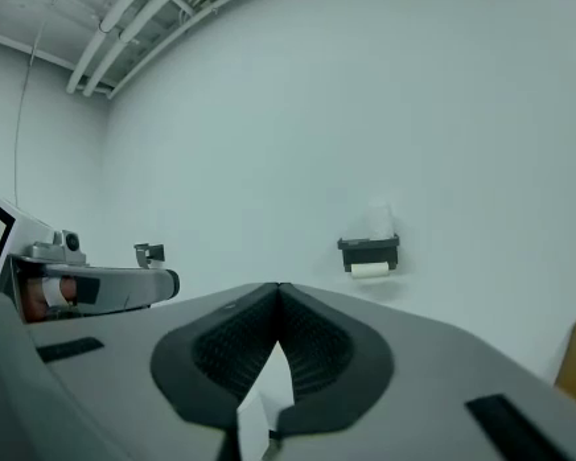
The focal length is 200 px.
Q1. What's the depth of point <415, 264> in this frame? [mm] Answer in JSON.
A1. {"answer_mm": 581}

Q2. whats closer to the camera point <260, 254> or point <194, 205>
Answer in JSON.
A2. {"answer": "point <260, 254>"}

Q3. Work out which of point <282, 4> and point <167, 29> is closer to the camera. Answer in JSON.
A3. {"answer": "point <282, 4>"}

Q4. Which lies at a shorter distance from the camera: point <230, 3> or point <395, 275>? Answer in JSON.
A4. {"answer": "point <395, 275>"}

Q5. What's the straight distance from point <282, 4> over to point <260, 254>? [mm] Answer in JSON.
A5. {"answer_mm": 1266}

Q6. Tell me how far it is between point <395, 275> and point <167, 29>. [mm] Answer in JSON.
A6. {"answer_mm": 2516}

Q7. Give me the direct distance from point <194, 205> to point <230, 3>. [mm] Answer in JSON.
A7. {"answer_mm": 1368}

